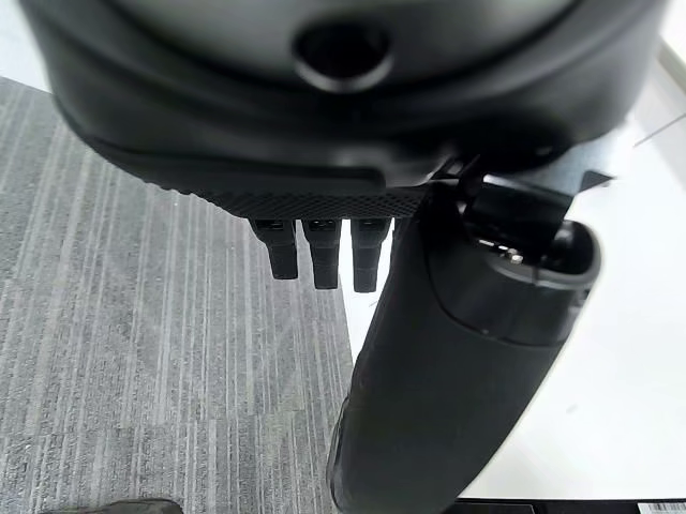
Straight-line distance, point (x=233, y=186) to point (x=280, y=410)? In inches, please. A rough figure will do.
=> Somewhere around 27in.
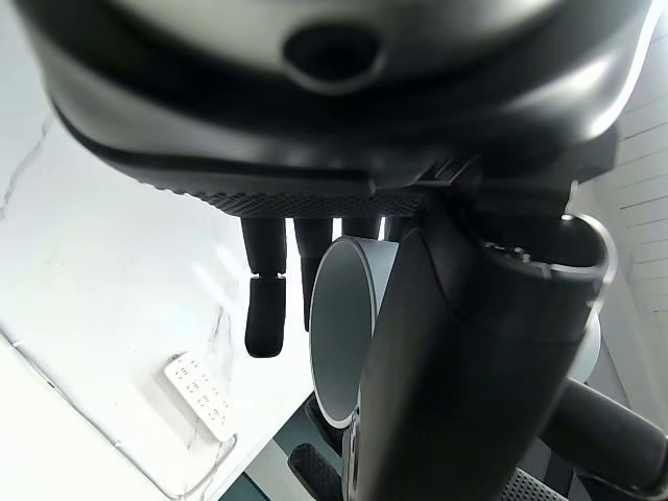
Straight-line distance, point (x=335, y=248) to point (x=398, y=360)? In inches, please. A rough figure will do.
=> Somewhere around 3in.
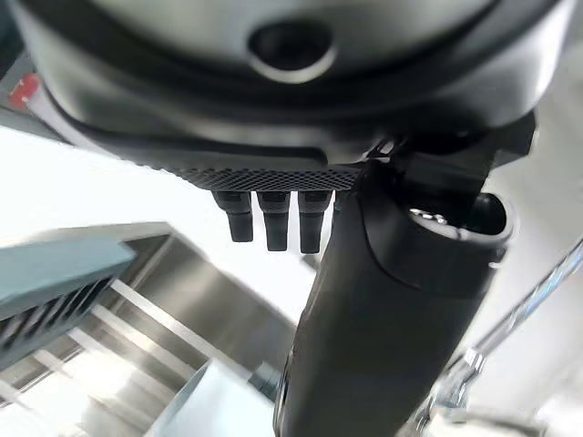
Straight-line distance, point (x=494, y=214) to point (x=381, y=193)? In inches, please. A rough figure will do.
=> Somewhere around 1in.
